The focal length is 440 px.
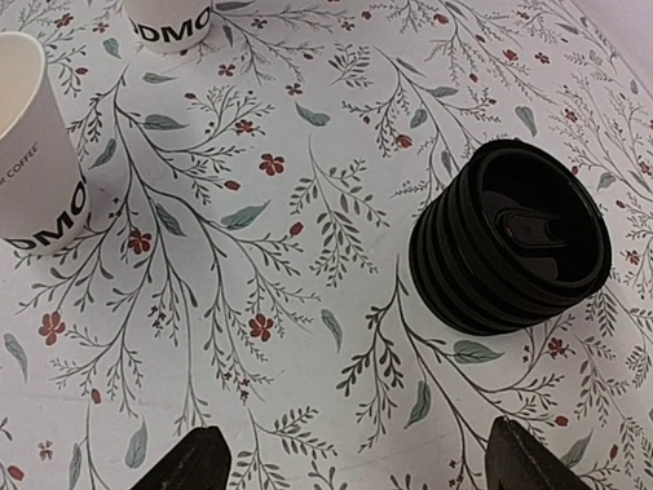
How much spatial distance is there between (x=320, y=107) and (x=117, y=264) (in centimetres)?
17.2

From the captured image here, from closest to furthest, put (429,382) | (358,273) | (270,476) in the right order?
1. (270,476)
2. (429,382)
3. (358,273)

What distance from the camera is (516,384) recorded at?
23.7 centimetres

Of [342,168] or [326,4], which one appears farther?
[326,4]

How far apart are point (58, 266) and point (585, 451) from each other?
0.34m

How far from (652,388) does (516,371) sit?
0.395 feet

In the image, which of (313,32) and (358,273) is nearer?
(358,273)

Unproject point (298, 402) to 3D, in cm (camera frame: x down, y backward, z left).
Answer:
(8.2, -22.0, 1.5)

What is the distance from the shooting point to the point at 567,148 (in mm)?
321

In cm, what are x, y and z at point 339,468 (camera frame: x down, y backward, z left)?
(11.6, -20.8, -0.6)

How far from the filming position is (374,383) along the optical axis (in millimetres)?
229

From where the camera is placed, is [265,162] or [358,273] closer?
[358,273]

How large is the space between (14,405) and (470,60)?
16.56 inches

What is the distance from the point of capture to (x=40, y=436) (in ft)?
0.63

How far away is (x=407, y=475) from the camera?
21.0 centimetres

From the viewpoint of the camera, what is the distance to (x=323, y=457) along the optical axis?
21.0 centimetres

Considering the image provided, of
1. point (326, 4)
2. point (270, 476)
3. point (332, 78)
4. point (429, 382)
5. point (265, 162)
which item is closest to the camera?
point (270, 476)

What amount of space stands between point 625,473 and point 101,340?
333mm

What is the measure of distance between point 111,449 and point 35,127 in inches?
6.36

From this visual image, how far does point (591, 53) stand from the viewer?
390mm

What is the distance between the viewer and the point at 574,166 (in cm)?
31.3

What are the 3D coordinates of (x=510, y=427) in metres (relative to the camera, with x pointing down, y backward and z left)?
(0.040, -0.084, -0.039)

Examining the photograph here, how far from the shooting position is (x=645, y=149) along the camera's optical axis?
1.115ft
